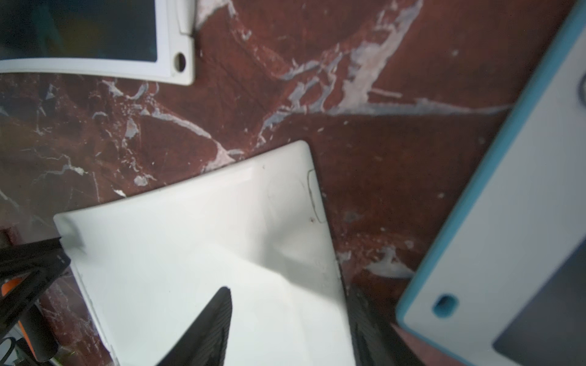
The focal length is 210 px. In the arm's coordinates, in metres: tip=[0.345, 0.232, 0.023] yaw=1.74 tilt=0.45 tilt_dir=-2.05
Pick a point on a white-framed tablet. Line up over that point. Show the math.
White-framed tablet: pixel (119, 38)
Where the gripper would land: (296, 283)
Offset right in the picture: about -0.102 m
Offset up in the picture: about 0.116 m
Picture right, in the arm's axes = (cos(yaw), sin(yaw)) = (cos(1.74), sin(1.74)) = (-0.168, 0.986)
Picture up, in the arm's axes = (-sin(yaw), cos(yaw)) = (-0.986, -0.168)
Move = offset right * picture right + offset up * picture up = -0.102 * (-0.168, 0.986) + 0.116 * (-0.986, -0.168) = (-0.097, -0.120) m
Goal = tip + move = (0.345, 0.232) + (-0.097, -0.120) = (0.248, 0.112) m
Length of the move = sqrt((-0.097)^2 + (-0.120)^2) = 0.154 m
Lined up before the move (within 0.02 m)? 0.154 >= 0.02, so no
